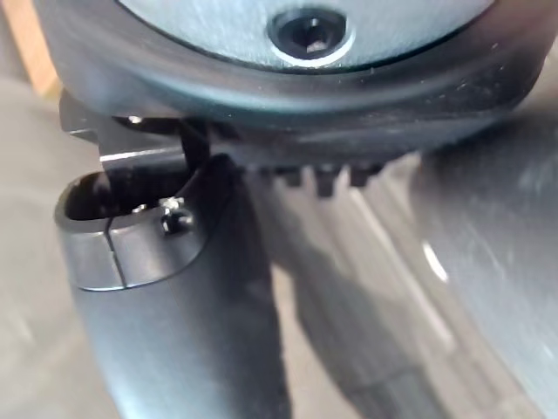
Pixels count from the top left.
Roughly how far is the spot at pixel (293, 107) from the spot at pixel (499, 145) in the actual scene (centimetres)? Around 6.3 centimetres, point to point.
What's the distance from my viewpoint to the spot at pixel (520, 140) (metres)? I'd say 0.072 metres.
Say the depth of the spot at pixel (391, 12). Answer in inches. About 1.7 inches from the camera.
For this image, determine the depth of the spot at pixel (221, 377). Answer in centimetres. Around 6.1 centimetres.
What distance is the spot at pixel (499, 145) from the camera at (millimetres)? Somewhere near 73 millimetres.
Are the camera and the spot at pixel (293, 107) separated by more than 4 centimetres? yes
